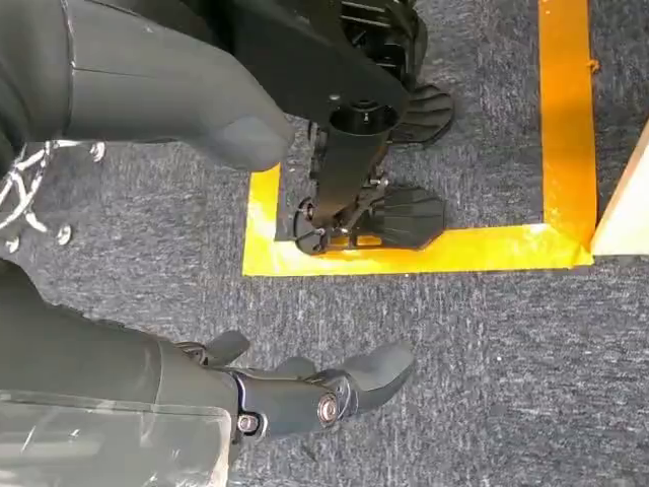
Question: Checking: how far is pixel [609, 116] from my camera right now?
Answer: Close to 61.4 centimetres.

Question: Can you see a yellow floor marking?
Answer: yes

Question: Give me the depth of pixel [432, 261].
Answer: Approximately 66.2 centimetres.

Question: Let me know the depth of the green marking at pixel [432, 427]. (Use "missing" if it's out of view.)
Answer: missing

